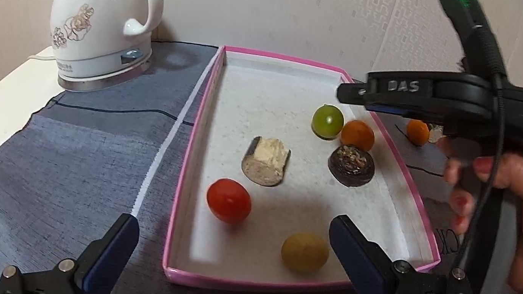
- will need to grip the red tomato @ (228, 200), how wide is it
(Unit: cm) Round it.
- 3 cm
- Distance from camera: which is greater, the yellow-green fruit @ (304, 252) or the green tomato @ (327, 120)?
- The green tomato
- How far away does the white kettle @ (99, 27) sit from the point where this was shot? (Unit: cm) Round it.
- 21 cm
